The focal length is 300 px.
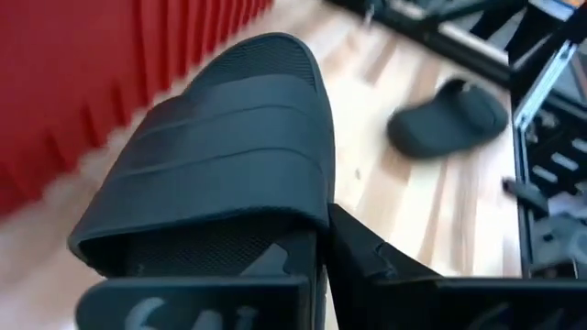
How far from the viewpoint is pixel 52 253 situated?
208mm

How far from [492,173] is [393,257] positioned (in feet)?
1.442

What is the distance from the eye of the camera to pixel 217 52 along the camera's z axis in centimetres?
40.9

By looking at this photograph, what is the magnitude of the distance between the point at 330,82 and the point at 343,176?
174 mm

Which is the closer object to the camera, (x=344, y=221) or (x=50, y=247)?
(x=344, y=221)

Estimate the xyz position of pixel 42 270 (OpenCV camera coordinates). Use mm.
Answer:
(-172, 70, 200)

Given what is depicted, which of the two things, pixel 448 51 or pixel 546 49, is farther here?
pixel 448 51

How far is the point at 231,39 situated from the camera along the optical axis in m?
0.435

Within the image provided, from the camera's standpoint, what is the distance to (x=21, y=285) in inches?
7.56

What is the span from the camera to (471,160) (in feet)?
1.389

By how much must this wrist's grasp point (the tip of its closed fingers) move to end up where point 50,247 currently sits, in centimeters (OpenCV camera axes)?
(-18.5, 3.8, 10.0)

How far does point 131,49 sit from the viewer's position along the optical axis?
26.3 cm

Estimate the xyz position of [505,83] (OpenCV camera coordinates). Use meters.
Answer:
(0.417, -0.166, 0.582)

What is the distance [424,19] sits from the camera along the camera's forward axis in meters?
0.578

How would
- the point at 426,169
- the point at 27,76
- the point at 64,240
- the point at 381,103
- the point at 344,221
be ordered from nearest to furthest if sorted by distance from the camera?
the point at 344,221 → the point at 27,76 → the point at 64,240 → the point at 426,169 → the point at 381,103

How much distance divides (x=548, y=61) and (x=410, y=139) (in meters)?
0.368

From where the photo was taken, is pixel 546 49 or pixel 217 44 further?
pixel 546 49

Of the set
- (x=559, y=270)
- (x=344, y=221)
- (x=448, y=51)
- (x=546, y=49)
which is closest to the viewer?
(x=344, y=221)

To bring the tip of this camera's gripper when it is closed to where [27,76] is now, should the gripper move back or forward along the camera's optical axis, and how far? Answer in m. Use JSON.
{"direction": "forward", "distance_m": 0.074}

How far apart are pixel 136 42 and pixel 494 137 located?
0.481 meters

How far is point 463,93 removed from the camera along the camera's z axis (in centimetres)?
45.5

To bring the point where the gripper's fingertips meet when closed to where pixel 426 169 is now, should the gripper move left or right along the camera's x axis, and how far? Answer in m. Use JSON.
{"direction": "right", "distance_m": 0.159}

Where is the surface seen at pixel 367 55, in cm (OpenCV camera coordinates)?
(12.9, -20.1, 53.0)

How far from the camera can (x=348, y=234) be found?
0.079 meters

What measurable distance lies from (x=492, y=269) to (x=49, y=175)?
0.424m

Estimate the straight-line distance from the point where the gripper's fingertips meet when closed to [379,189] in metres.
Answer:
0.244

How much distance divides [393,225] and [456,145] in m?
0.165
